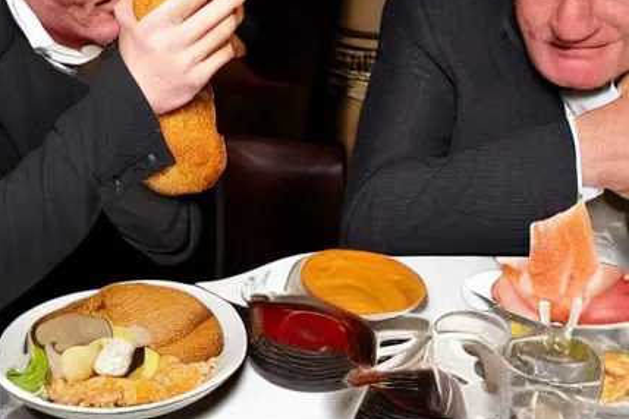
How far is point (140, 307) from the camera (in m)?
1.285
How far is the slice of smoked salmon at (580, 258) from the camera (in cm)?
131.2
